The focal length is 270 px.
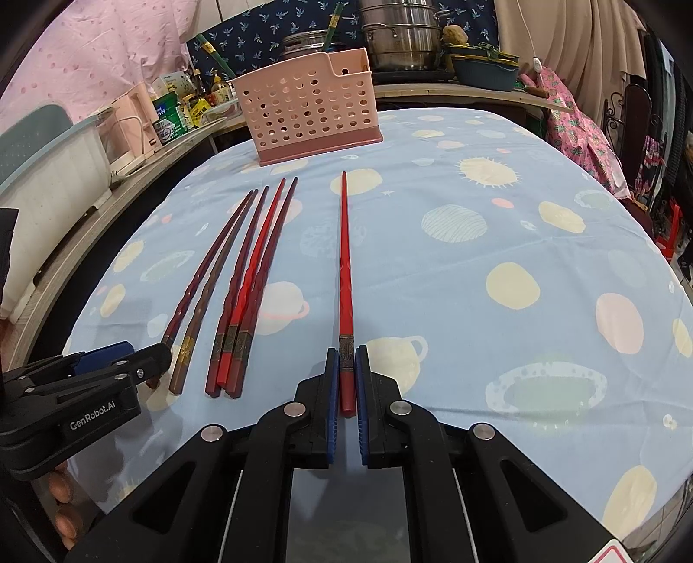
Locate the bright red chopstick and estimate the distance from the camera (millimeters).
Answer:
(345, 260), 176 millimeters

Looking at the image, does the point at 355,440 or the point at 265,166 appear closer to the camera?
the point at 355,440

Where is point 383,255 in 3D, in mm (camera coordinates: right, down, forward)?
(23, -23, 177)

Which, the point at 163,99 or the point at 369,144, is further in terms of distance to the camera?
the point at 163,99

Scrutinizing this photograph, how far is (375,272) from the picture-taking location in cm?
16.8

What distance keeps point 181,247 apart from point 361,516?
284 millimetres

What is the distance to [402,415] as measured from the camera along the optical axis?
0.230ft

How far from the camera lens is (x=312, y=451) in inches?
2.40

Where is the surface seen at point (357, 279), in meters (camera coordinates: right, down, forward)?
(0.005, -0.007, 0.166)

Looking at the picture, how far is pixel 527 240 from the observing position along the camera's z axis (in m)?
0.160

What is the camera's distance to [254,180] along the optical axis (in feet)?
1.035

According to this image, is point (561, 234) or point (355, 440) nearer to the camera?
point (355, 440)

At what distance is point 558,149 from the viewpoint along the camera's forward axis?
0.601 metres

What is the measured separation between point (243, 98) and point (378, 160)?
213 mm

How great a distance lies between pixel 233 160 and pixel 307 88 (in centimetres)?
22.3

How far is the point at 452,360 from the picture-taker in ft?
0.391

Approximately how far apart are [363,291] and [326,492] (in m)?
0.111

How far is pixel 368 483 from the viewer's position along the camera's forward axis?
0.293 ft
